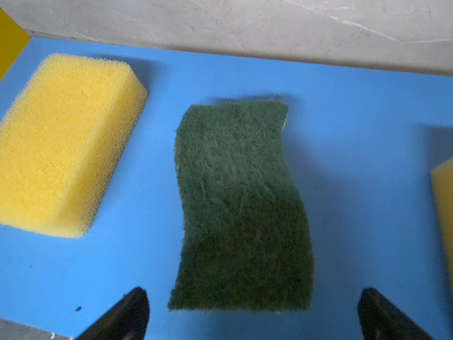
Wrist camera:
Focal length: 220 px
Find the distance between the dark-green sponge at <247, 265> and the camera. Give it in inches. 4.3
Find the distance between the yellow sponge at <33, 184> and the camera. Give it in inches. 5.0
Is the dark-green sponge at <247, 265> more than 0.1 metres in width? No
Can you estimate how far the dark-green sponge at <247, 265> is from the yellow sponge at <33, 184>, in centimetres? 12.9
